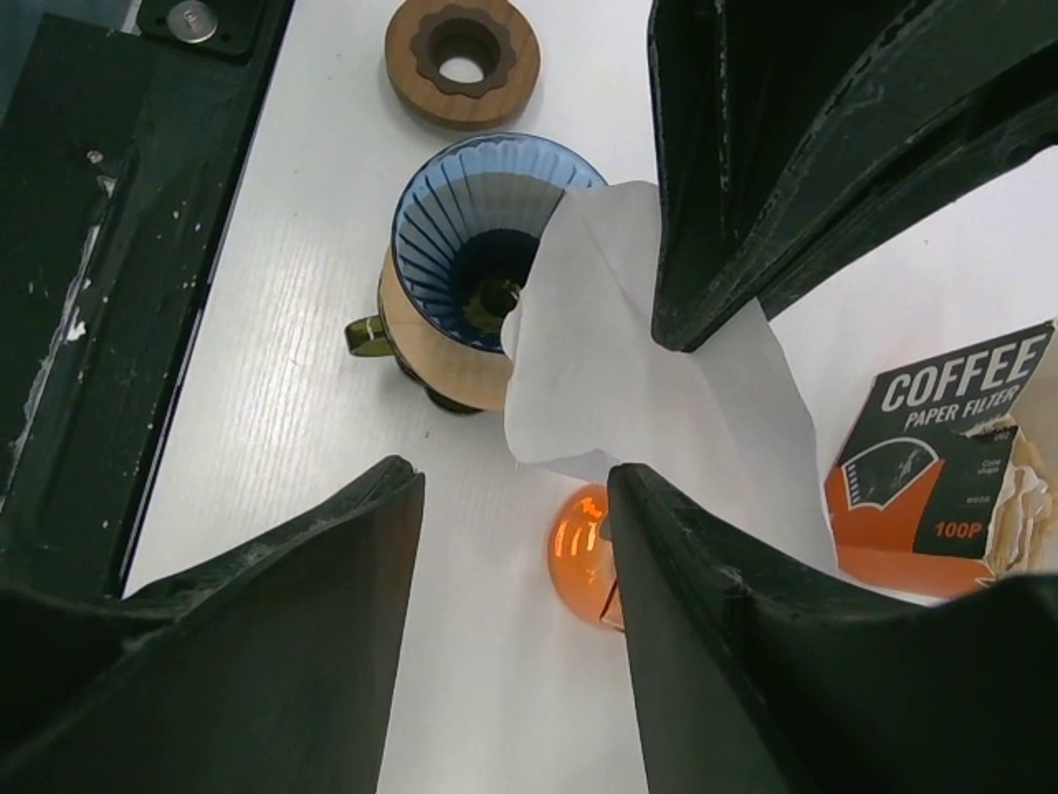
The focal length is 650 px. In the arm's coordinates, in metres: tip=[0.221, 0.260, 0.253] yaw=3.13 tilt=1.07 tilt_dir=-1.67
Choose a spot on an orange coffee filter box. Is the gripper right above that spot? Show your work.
Orange coffee filter box: pixel (943, 483)
Spot straight below the gripper: (454, 499)
Gap right in the image ≈ 0.243 m
Gap up in the image ≈ 0.009 m
Image right, in the arm's axes = (cos(yaw), sin(yaw)) = (cos(3.13), sin(3.13)) = (-1.000, 0.012)
Image up, in the arm's axes = (-sin(yaw), cos(yaw)) = (-0.012, -1.000)
Move = gap right × image right + gap up × image up = 0.243 × (-1.000, 0.012) + 0.009 × (-0.012, -1.000) = (-0.243, -0.006) m
New position = tip + move = (0.221, 0.260) + (-0.243, -0.006) = (-0.022, 0.254) m
Length of the move = √((-0.243)² + (-0.006)²) = 0.243 m
Lined up (within 0.02 m)? 0.243 ≥ 0.02, so no
